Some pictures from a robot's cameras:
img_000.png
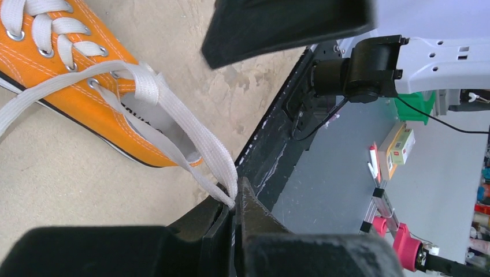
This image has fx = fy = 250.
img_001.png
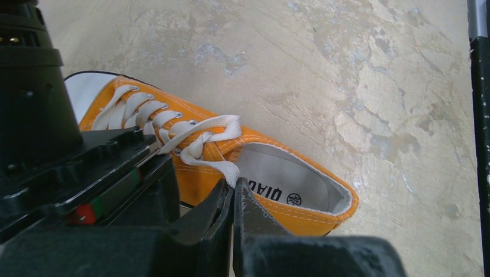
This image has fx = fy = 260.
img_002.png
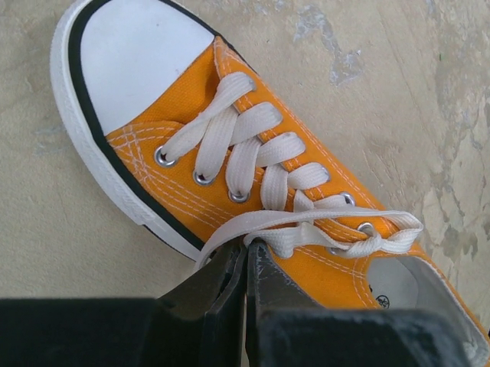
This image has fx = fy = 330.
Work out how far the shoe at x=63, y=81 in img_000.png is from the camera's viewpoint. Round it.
17 cm
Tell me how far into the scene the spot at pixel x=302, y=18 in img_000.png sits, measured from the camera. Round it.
11 cm
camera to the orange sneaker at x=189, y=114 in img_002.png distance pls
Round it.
13 cm
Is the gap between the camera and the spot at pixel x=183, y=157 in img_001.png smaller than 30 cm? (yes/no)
yes
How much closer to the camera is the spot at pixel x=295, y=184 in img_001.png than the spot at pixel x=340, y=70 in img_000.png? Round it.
20 cm
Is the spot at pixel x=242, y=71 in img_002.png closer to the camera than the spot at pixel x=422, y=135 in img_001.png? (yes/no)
yes
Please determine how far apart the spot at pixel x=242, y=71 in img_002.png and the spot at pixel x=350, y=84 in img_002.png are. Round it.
11 cm
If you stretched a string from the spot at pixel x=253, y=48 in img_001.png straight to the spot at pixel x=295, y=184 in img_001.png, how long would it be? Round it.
16 cm
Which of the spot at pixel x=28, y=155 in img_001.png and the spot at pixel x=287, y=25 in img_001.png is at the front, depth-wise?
the spot at pixel x=28, y=155 in img_001.png
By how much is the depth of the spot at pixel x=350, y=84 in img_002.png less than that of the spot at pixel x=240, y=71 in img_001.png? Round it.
5 cm
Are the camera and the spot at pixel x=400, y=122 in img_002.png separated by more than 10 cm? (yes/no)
yes
